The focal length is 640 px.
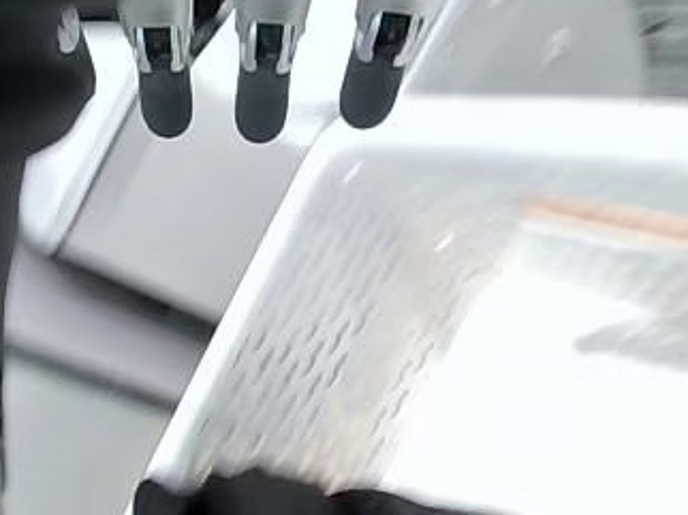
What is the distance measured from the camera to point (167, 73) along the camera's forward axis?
158 millimetres

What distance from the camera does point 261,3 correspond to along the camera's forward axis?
148 millimetres

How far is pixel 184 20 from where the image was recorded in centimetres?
14.4

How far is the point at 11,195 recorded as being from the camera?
0.064 meters
